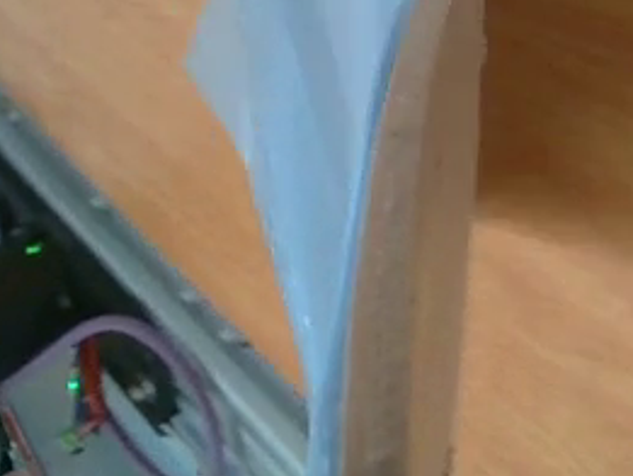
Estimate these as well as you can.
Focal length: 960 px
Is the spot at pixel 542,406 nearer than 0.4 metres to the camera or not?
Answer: yes
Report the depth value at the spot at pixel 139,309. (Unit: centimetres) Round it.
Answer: 42 centimetres
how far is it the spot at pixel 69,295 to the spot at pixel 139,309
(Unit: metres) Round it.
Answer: 0.07 metres
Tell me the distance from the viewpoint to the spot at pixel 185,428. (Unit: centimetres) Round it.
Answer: 45 centimetres
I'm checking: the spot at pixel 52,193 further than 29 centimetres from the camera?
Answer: yes
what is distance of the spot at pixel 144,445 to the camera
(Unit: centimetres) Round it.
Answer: 50 centimetres
